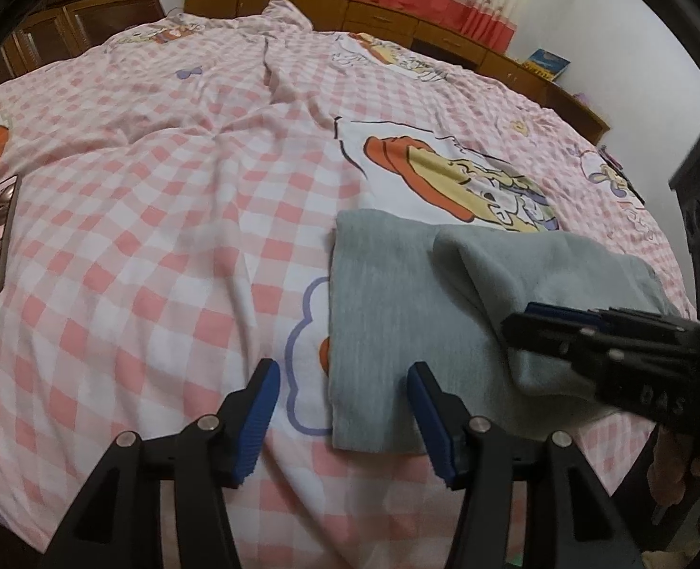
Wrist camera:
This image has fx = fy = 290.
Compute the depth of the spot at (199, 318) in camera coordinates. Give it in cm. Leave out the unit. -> 11.9
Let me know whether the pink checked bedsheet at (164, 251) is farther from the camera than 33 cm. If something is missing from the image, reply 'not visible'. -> No.
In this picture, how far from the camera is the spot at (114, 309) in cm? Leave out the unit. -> 10.5
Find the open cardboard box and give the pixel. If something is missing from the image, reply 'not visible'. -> not visible
